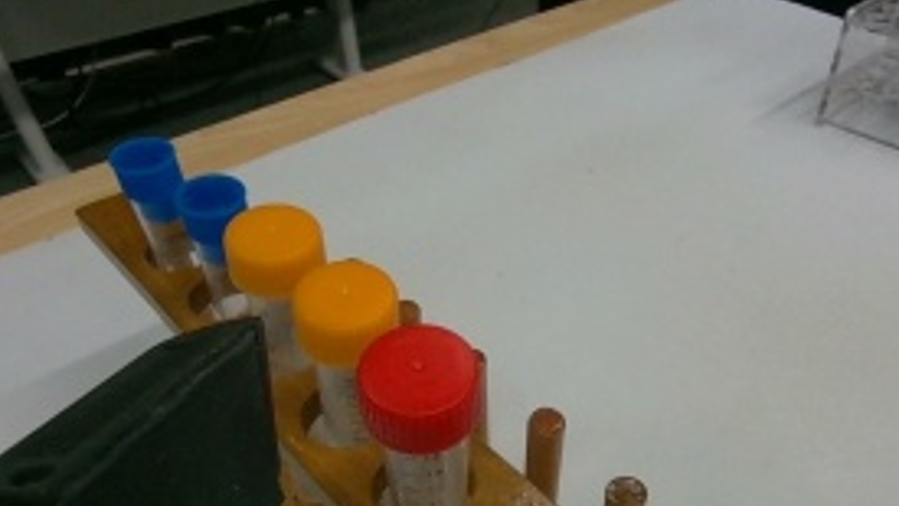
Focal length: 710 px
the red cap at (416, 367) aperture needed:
1.8 centimetres
